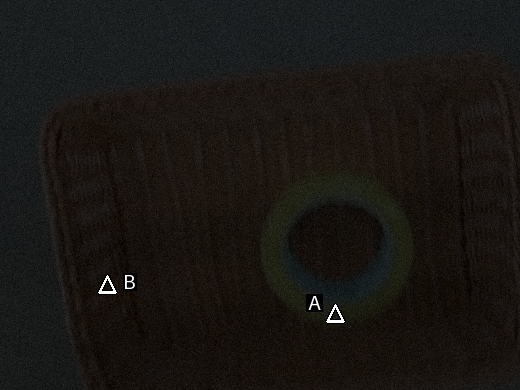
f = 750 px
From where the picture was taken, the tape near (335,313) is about 22.1 in away.
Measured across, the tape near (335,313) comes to 4.3 in.
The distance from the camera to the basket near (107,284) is 22.9 in.
